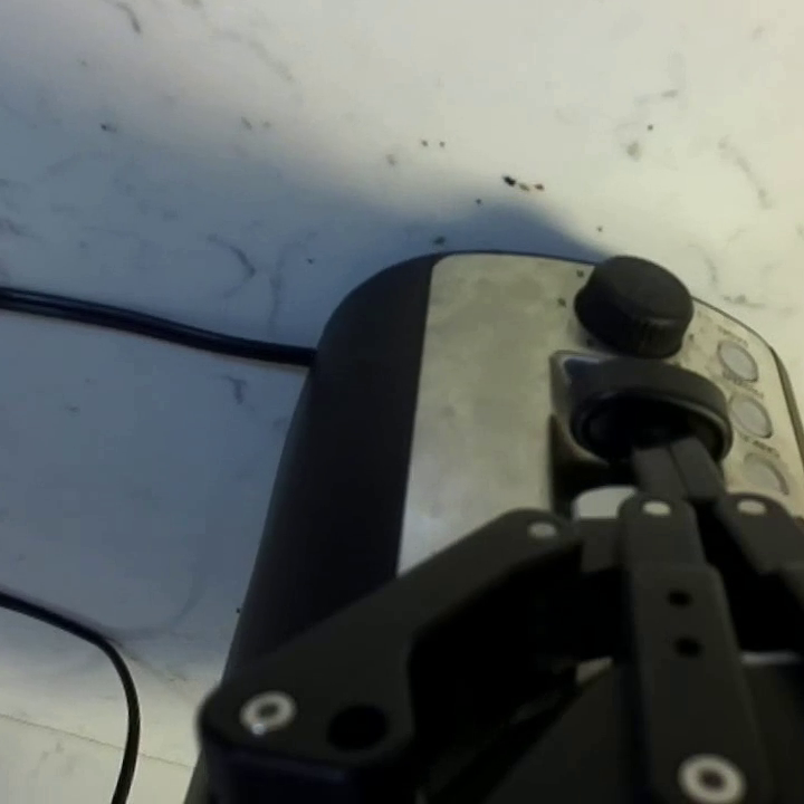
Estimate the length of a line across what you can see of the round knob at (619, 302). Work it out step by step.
Actual span ≈ 2.9 cm
Opposite edges: (580, 289), (688, 325)
Span in the image = √((688 − 580)² + (325 − 289)²) = 114 px
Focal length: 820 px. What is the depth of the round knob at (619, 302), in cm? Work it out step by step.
Depth = focal length × actual span ÷ span in the image = 820 × 2.9 ÷ 114 = 20.9 cm
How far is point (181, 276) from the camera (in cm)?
25.0
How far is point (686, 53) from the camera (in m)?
0.201
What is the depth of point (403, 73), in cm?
20.6
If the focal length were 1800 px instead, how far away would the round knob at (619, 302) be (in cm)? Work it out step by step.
Depth = focal length × actual span ÷ span in the image = 1800 × 2.9 ÷ 114 = 45.8 cm
